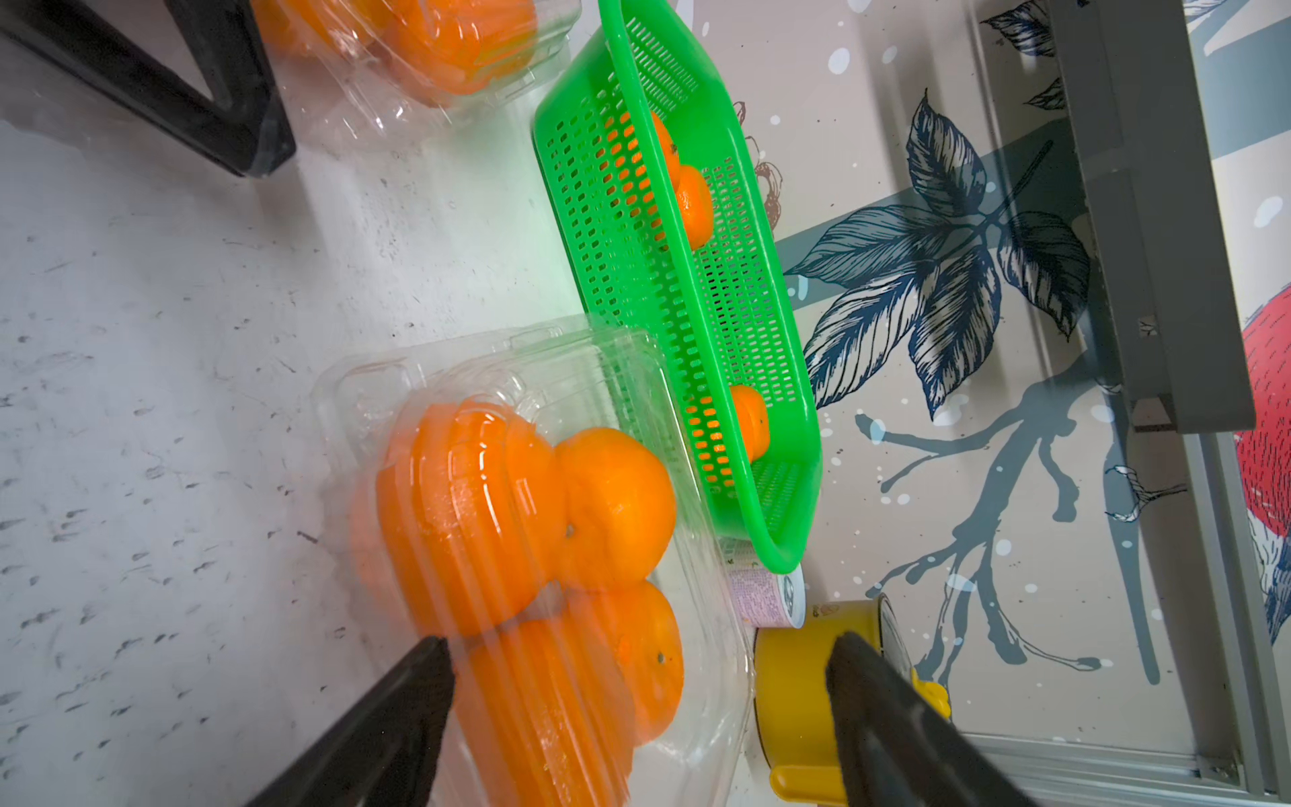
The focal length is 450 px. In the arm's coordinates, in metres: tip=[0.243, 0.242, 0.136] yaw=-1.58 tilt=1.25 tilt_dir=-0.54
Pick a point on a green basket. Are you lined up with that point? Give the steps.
Green basket: pixel (755, 497)
Going straight down, the gripper lands at: (339, 655)
Offset right in the image ≈ 0.163 m
Offset up in the image ≈ 0.080 m
Image right, in the arm's axes = (cos(yaw), sin(yaw)) = (cos(-1.58), sin(-1.58)) = (-0.009, -1.000)
Image up, in the arm's axes = (-sin(yaw), cos(yaw)) = (1.000, -0.009)
Move = offset right * image right + offset up * image up = 0.163 * (-0.009, -1.000) + 0.080 * (1.000, -0.009) = (0.079, -0.164) m
New position = tip + move = (0.243, 0.242) + (0.079, -0.164) = (0.322, 0.078) m
Distance to move = sqrt(0.079^2 + (-0.164)^2) = 0.182 m
Lined up (within 0.02 m)? 0.182 >= 0.02, so no
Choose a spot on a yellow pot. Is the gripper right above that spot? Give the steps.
Yellow pot: pixel (791, 654)
Going straight down, the gripper lands at: (339, 655)
Offset right in the image ≈ 0.392 m
Offset up in the image ≈ 0.007 m
Image right, in the arm's axes = (cos(yaw), sin(yaw)) = (cos(-1.58), sin(-1.58)) = (-0.009, -1.000)
Image up, in the arm's axes = (-sin(yaw), cos(yaw)) = (1.000, -0.009)
Move = offset right * image right + offset up * image up = 0.392 * (-0.009, -1.000) + 0.007 * (1.000, -0.009) = (0.003, -0.392) m
New position = tip + move = (0.243, 0.242) + (0.003, -0.392) = (0.246, -0.150) m
Distance to move = sqrt(0.003^2 + (-0.392)^2) = 0.392 m
Lined up (within 0.02 m)? 0.392 >= 0.02, so no
